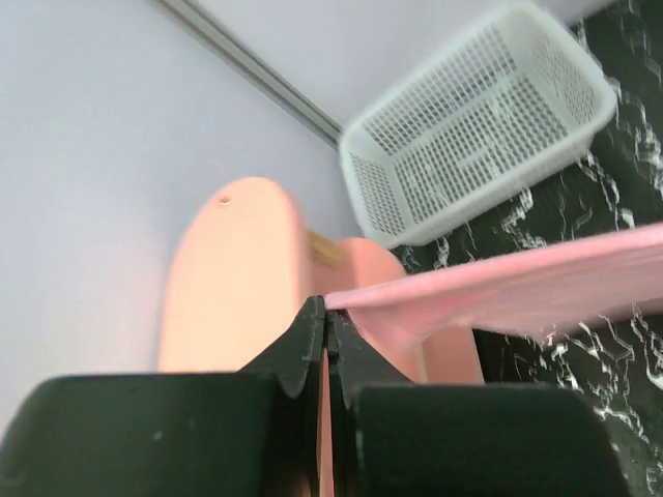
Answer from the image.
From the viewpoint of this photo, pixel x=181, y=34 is 21.4 in away.
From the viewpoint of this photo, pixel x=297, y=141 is 27.0 in away.
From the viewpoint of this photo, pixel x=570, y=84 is 20.3 in away.
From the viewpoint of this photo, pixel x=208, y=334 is 13.0 in away.
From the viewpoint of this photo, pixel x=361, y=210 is 24.9 in away.
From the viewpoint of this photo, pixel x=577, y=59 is 19.1 in away.
